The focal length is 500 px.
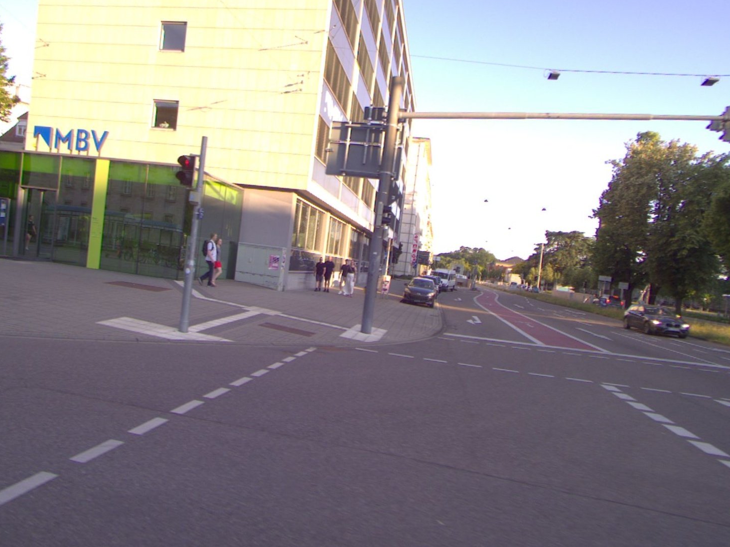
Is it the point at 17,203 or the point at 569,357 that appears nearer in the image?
the point at 569,357

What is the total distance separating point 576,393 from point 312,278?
19.0m

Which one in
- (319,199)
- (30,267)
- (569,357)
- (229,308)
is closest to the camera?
(229,308)

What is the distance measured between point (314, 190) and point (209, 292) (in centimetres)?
778

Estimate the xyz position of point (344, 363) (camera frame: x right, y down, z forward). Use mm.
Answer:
(-374, 1554, 8832)

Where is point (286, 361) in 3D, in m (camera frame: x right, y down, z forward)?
(-1.33, 1.41, 8.21)

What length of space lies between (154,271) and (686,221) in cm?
4785

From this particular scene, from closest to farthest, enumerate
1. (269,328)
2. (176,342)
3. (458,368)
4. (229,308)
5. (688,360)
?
1. (176,342)
2. (458,368)
3. (269,328)
4. (229,308)
5. (688,360)

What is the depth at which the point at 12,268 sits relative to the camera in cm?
1421

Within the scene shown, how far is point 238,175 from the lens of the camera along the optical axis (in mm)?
20877

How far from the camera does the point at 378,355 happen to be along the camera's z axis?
1023cm

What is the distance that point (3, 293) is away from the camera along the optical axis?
9.98 meters

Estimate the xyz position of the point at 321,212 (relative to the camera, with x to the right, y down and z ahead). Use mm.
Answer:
(-2372, -3101, 26240)

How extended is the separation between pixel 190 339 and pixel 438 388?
4440 mm

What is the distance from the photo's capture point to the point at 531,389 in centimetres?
859

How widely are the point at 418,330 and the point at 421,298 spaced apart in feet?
38.0

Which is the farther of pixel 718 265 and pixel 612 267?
pixel 612 267

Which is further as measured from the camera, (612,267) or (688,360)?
(612,267)

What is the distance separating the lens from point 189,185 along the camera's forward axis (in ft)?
29.2

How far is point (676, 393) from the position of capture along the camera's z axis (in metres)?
10.0

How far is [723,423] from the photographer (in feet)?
25.5

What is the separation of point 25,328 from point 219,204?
14260 mm

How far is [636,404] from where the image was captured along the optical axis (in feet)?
27.8
